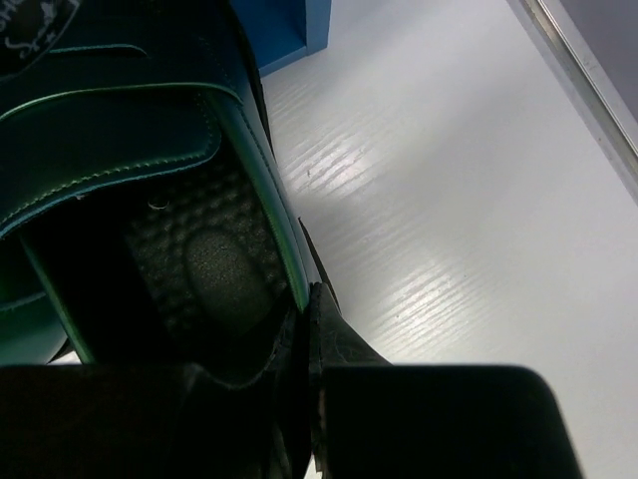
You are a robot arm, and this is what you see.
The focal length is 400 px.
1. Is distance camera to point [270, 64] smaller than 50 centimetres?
yes
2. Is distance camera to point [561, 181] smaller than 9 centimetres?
no
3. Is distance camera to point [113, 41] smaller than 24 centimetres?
yes
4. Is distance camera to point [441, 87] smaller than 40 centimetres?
yes
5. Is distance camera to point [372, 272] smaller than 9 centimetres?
no
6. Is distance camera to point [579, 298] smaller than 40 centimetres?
yes
